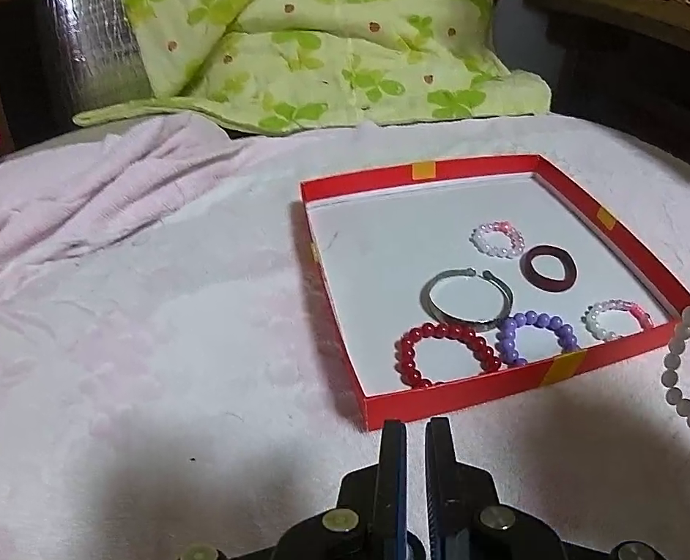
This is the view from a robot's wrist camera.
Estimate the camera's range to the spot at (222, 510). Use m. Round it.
Close to 0.22 metres.
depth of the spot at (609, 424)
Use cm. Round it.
It's about 23 centimetres away.
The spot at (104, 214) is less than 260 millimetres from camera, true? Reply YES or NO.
NO
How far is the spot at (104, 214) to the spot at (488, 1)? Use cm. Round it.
About 83 centimetres apart.
